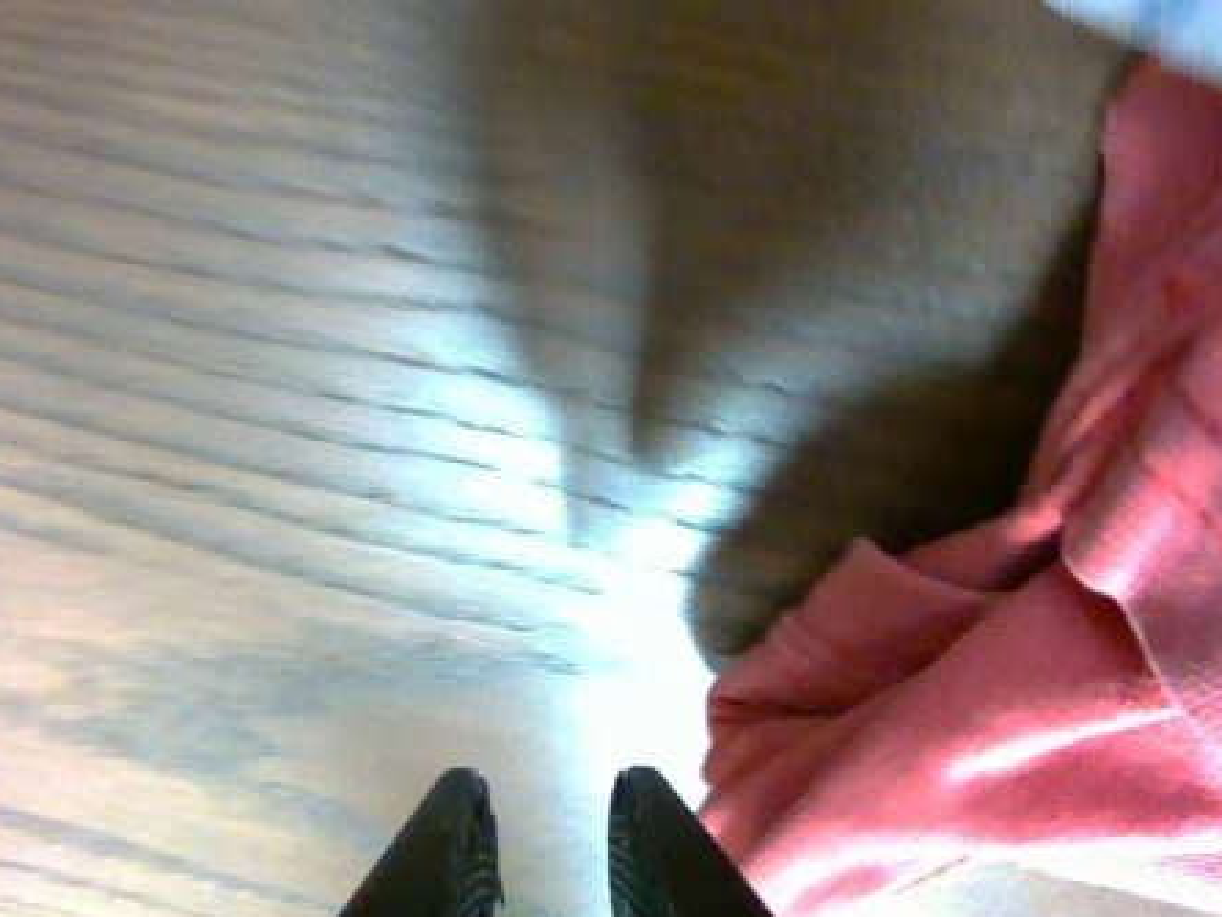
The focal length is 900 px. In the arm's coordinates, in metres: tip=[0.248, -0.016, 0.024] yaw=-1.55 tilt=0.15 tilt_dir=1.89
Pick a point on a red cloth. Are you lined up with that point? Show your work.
Red cloth: at (1110, 689)
Where the gripper would land: (585, 602)
Offset right in the picture ~ 0.061 m
Offset up in the picture ~ 0.010 m (measured in the arm's xy plane; from this camera angle, the point appears below the landing spot)
Picture right, in the arm's axes = (cos(yaw), sin(yaw)) = (cos(-1.55), sin(-1.55)) = (0.021, -1.000)
Picture up, in the arm's axes = (-sin(yaw), cos(yaw)) = (1.000, 0.021)
Move = offset right * picture right + offset up * picture up = 0.061 * (0.021, -1.000) + 0.010 * (1.000, 0.021) = (0.011, -0.061) m
New position = tip + move = (0.248, -0.016) + (0.011, -0.061) = (0.259, -0.077) m
Length of the move = sqrt(0.011**2 + (-0.061)**2) = 0.062 m
Lined up (within 0.02 m)? 0.062 >= 0.02, so no
